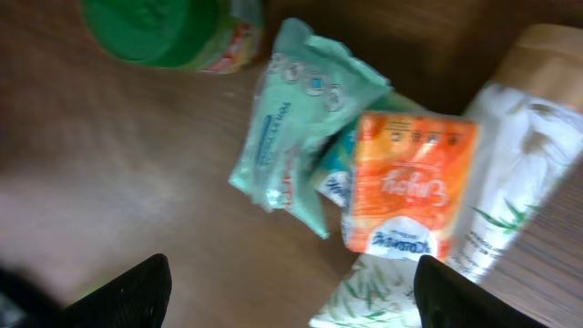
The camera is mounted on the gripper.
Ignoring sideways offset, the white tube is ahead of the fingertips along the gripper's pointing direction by 4.8 cm.
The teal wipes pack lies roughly 8.6 cm from the fingertips.
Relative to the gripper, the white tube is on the right.
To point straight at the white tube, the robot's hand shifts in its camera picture up.
